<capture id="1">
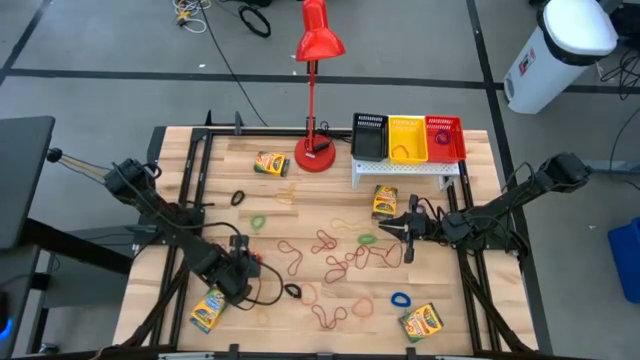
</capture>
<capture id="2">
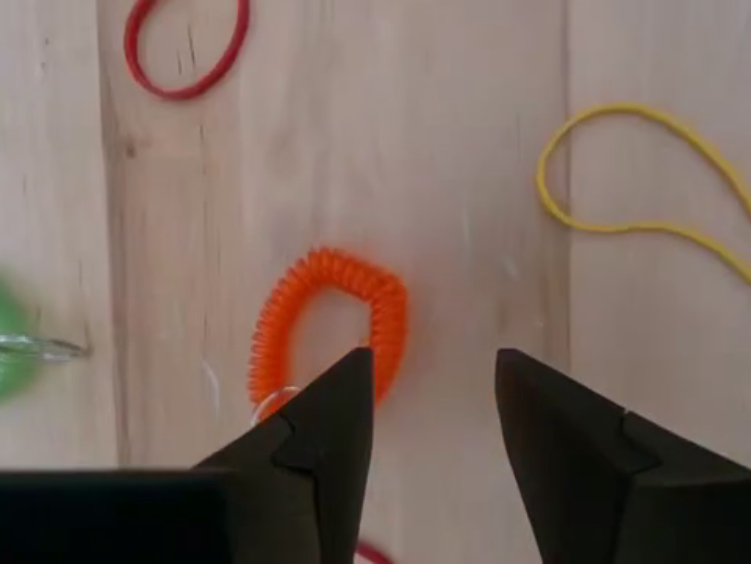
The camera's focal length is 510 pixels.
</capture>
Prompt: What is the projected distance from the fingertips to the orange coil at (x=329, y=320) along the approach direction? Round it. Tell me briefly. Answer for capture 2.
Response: The approach-axis offset between the TCP and the orange coil at (x=329, y=320) is 3 cm.

